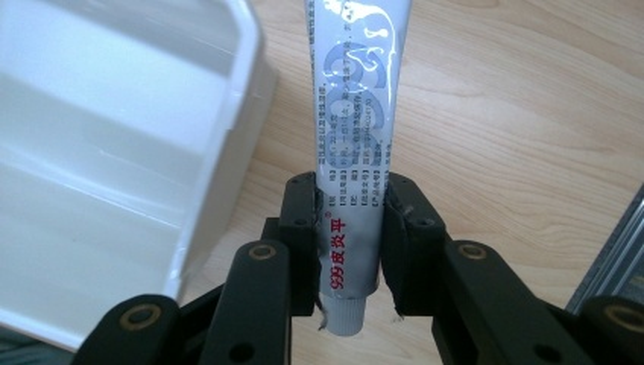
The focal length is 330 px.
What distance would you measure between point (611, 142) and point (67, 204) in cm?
44.4

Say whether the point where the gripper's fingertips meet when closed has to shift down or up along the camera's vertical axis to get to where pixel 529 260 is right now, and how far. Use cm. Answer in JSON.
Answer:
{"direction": "down", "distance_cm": 6.0}

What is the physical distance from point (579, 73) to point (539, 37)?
42 millimetres

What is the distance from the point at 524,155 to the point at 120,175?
327 millimetres

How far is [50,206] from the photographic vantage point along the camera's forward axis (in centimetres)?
27.5

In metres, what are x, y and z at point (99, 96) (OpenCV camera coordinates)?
(-0.175, -0.067, 0.259)

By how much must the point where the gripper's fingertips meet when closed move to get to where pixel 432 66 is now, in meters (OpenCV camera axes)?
(0.075, -0.095, 0.138)

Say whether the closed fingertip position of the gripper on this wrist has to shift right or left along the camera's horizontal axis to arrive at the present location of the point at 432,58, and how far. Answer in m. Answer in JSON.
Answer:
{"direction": "right", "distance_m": 0.075}

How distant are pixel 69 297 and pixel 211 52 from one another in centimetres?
24.8

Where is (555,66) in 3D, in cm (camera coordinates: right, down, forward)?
(17.7, -8.8, 24.8)

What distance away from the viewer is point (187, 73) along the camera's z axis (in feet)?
0.83

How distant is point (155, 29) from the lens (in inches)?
9.82

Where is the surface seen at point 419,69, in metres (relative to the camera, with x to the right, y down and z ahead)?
(0.075, -0.086, 0.251)

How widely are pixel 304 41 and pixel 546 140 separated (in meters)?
0.20

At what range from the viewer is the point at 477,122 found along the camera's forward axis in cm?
25.7

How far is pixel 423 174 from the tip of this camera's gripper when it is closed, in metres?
0.17

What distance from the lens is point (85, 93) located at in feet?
0.85

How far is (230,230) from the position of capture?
278 mm

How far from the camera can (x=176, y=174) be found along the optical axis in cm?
26.8

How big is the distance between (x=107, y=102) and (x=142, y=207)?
0.09 m

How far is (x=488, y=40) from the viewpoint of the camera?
24.6cm

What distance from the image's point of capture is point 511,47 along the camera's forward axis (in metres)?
0.25
